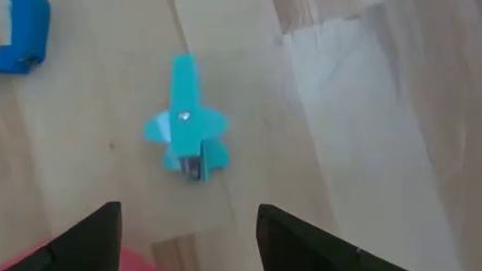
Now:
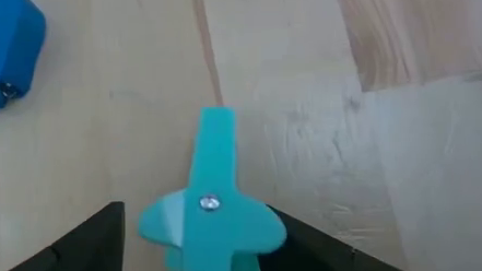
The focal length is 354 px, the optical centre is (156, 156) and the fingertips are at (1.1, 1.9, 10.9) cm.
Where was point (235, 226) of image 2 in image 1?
[201, 126]
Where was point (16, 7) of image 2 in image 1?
out of view
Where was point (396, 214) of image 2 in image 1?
[309, 124]
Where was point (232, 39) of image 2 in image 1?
[190, 3]
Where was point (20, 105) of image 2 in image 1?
[40, 69]
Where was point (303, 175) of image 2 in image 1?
[246, 95]
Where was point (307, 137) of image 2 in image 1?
[247, 69]
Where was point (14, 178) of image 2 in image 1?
[46, 123]
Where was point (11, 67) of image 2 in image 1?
[33, 42]
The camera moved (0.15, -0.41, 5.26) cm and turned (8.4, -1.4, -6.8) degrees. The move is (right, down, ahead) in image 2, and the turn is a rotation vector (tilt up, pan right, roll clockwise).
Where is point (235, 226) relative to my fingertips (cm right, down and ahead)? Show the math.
Match in image 1: (201, 126)
Lens distortion: small
Corrected for the turn = (201, 126) rotated by (-8.4, 1.4, 6.8) degrees = (210, 184)
Disparity in y = 184 - 226 = -42 px
Pixels from centre = 184 - 156 = 28 px
Depth = (focal length * move down - pixels from centre * move ahead) / disparity = (354 * (-0.41) - 28 * 5.26) / (-42) = (-145.14 - 147.28) / (-42) = -292.42 / (-42) = 7.0 cm
Right of the camera = (x - centre x) * depth / focal length = (235 - 156) * 7.0 / 354 = 1.6 cm
Down from the camera = (y - centre y) * depth / focal length = (226 - 156) * 7.0 / 354 = 1.4 cm
Offset = (right, down, depth) - fingertips = (1.6, 1.4, 7.0) - (1.1, 1.9, 10.9) = (0.5, -0.5, -3.9) cm
Between the fingers? no
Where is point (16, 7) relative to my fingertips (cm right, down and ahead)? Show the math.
Match in image 1: out of view, so can't triangulate
Estimated depth ~ 12.4 cm
Right of the camera = (x - centre x) * depth / focal length = (16 - 156) * 12.4 / 354 = -4.9 cm
Down from the camera = (y - centre y) * depth / focal length = (7 - 156) * 12.4 / 354 = -5.2 cm
Offset = (right, down, depth) - fingertips = (-4.9, -5.2, 12.4) - (1.1, 1.9, 10.9) = (-6.0, -7.1, 1.5) cm
Between the fingers? no
